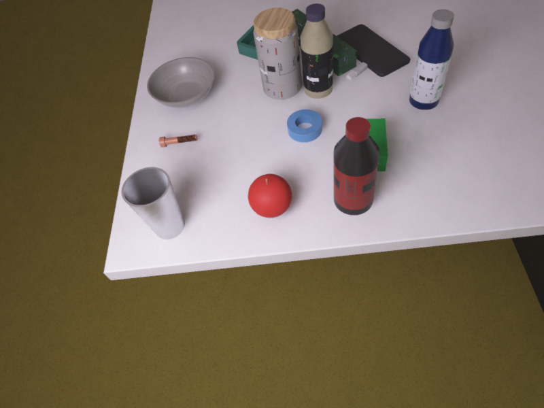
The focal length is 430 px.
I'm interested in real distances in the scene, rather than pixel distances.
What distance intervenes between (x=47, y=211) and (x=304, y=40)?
5.384 ft

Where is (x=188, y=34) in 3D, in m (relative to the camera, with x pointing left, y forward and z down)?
(0.185, 0.954, -0.377)

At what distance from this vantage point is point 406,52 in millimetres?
833

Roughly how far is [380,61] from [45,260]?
5.172 ft

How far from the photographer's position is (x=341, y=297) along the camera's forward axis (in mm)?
1536

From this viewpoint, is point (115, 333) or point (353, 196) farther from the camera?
point (115, 333)

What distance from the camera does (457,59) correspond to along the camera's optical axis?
805 millimetres

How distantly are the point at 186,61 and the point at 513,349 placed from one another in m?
1.309

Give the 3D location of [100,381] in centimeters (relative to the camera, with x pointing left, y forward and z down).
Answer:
(58.6, 147.1, 60.9)

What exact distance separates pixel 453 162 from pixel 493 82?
204 mm

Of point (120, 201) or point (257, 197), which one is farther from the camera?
point (120, 201)

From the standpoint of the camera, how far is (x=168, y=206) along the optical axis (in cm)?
59.3

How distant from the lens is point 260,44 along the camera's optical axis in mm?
709

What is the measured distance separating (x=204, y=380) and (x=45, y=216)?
105.6 centimetres

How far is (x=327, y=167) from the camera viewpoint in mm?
699

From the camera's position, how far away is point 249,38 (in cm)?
89.8

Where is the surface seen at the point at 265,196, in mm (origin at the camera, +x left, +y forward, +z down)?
(9, 611, -10)

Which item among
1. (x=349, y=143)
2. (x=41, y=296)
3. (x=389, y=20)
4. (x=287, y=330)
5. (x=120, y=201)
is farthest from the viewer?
(x=41, y=296)

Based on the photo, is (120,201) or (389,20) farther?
(389,20)

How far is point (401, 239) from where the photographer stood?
611mm

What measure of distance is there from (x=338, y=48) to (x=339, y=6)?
20.2cm

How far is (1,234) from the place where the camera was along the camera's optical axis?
1881 millimetres

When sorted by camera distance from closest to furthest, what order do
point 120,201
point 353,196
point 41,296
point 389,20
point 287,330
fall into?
1. point 353,196
2. point 120,201
3. point 389,20
4. point 287,330
5. point 41,296
